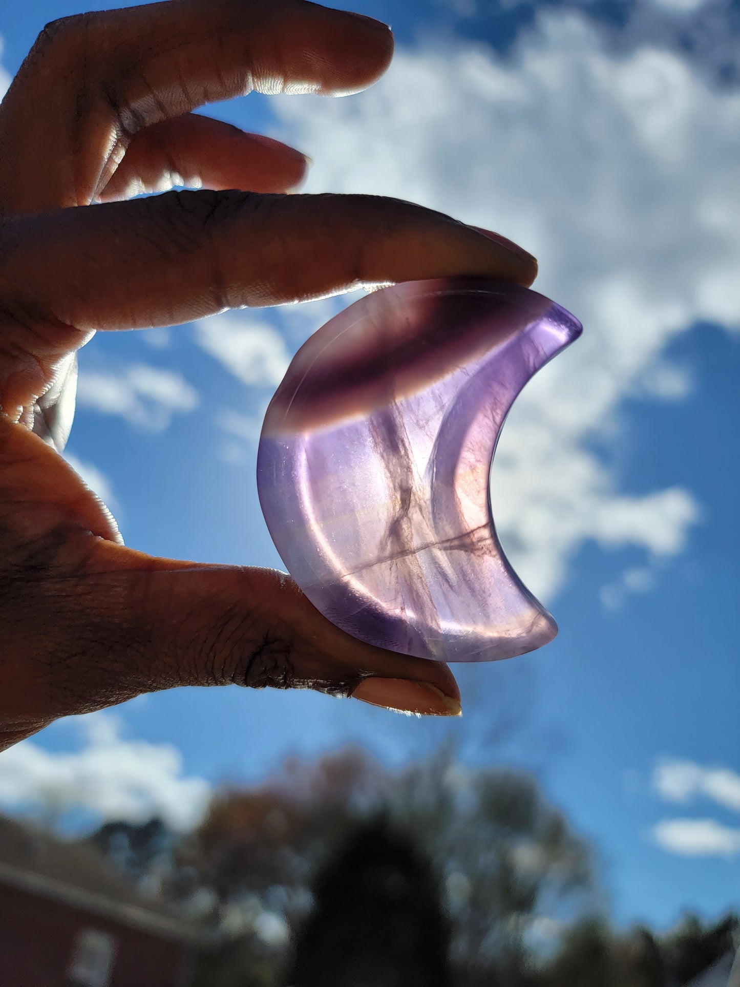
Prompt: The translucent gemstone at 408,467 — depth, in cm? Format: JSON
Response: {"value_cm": 14.6}

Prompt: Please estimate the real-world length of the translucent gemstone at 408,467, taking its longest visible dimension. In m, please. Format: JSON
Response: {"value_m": 0.056}

